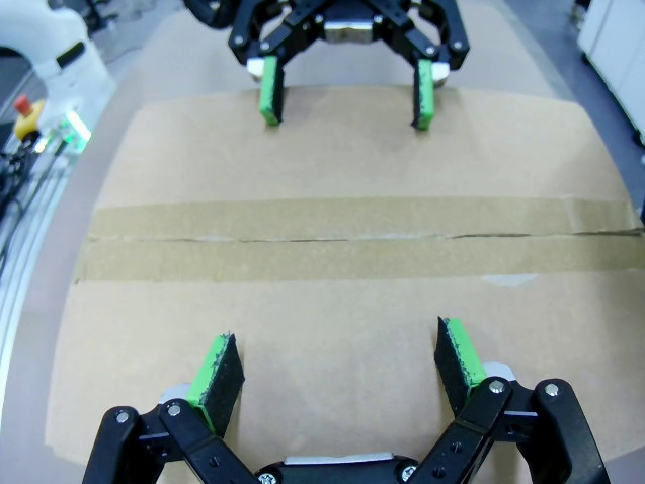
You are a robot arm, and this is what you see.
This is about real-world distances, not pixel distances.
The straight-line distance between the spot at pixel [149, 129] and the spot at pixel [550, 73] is 2311 millimeters.
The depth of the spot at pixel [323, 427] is 133 millimeters.
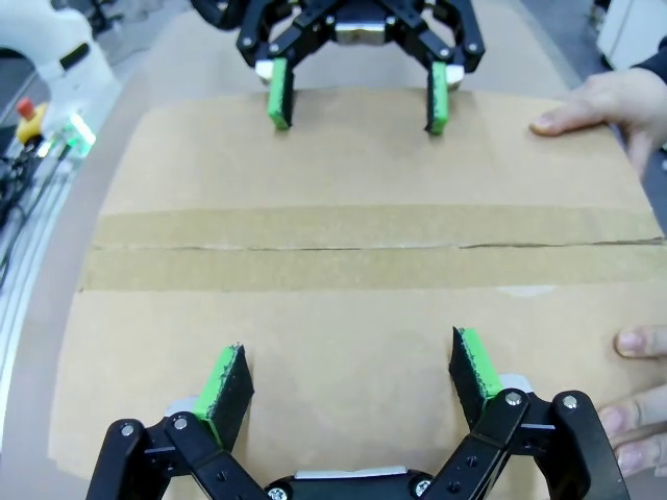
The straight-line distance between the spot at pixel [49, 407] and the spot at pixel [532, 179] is 398 millimeters.
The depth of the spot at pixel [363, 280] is 169 millimeters.
